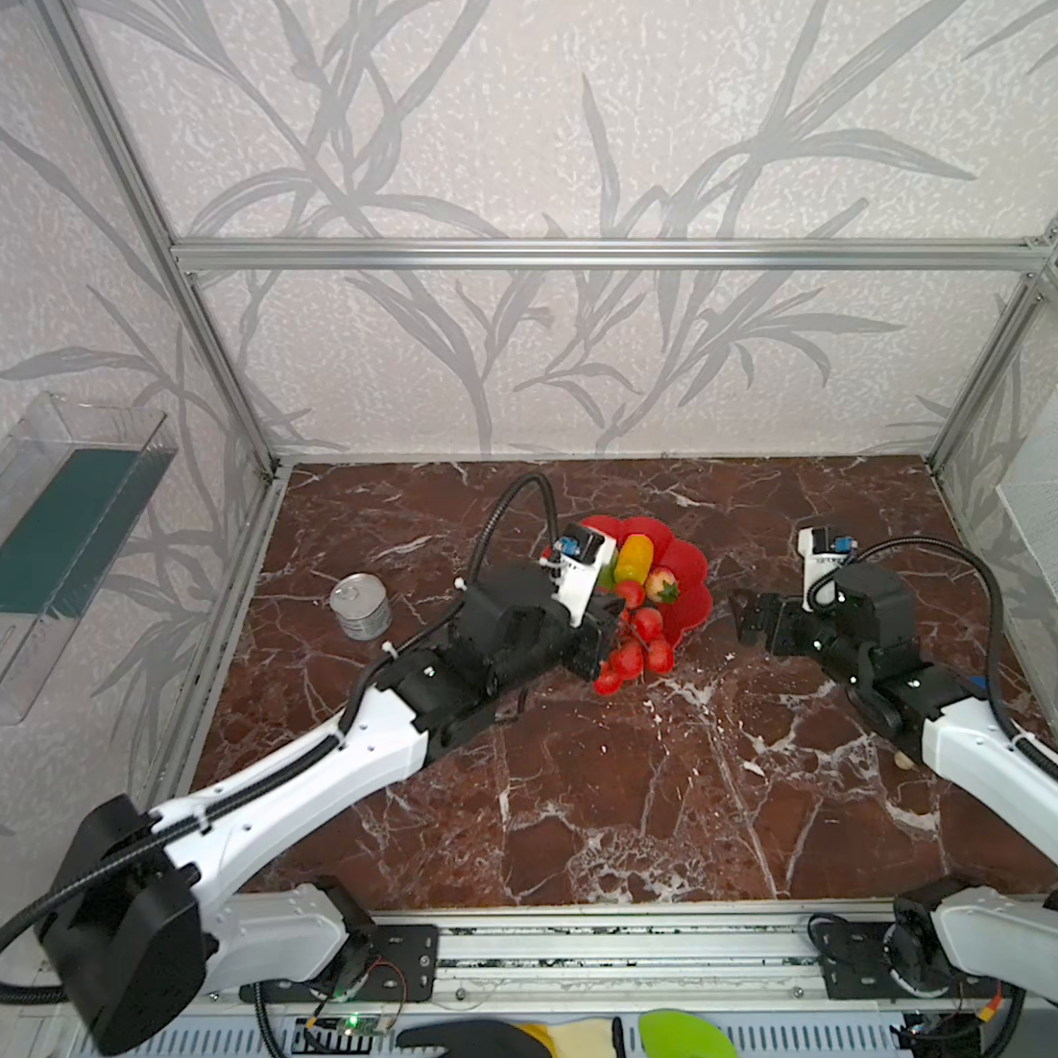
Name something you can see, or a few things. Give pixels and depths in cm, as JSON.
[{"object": "silver tin can", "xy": [360, 602], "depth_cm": 98.8}]
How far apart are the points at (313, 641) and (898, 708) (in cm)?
76.8
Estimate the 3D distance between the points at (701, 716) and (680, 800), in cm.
11.6
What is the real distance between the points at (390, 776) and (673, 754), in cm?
47.1
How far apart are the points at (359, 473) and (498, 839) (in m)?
0.665
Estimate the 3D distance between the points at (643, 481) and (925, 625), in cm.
48.6
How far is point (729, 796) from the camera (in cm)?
87.5
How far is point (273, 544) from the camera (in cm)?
112.8
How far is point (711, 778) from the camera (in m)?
0.889
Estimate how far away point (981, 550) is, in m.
1.173
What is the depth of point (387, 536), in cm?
113.5
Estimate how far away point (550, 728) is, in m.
0.930
